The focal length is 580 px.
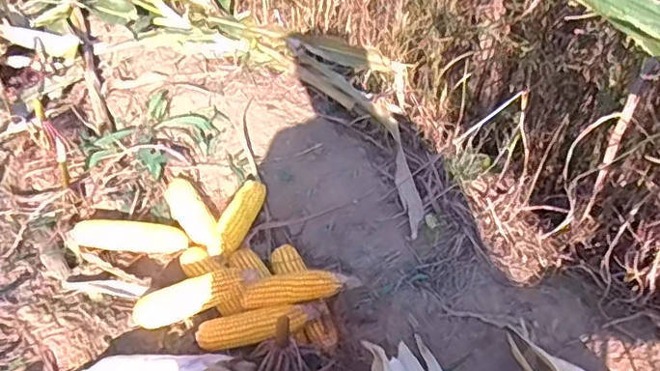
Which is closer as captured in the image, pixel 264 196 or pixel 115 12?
pixel 264 196

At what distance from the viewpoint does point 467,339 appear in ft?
3.010

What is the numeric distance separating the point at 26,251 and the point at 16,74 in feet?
2.133

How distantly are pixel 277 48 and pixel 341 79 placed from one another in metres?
0.248

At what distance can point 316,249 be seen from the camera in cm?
105.0

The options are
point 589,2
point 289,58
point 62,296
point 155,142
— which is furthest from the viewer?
point 289,58

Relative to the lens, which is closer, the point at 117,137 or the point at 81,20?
the point at 117,137

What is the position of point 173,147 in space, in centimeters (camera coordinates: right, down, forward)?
(-33.3, -8.1, 123.9)

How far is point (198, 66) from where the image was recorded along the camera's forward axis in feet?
4.900

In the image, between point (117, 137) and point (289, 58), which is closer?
point (117, 137)

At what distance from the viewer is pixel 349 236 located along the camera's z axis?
106.1 cm

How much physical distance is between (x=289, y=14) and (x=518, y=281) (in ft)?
3.763

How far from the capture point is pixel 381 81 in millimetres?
1425

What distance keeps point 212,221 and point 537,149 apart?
92.0cm

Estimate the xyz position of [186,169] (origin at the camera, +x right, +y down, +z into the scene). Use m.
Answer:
(-0.292, -0.032, 1.188)

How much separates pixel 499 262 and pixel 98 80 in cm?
102.6

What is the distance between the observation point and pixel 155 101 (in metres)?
1.337

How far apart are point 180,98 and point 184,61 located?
0.202 metres

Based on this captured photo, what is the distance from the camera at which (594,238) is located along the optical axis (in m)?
1.173

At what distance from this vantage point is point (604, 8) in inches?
29.48

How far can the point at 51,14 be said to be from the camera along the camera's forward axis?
1535mm

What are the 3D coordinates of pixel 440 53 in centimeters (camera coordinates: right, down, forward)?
(32.8, -39.1, 172.9)

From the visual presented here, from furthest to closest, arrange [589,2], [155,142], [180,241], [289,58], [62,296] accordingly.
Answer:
[289,58], [155,142], [180,241], [62,296], [589,2]
